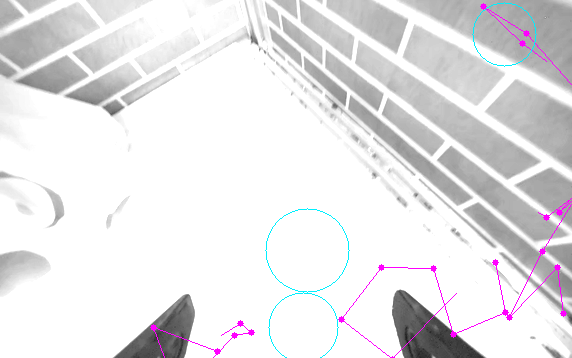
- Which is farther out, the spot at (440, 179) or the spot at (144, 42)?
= spot at (144, 42)
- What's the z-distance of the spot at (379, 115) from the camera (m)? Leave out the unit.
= 0.299
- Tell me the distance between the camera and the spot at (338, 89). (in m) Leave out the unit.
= 0.347
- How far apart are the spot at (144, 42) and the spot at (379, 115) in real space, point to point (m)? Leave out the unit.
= 0.411
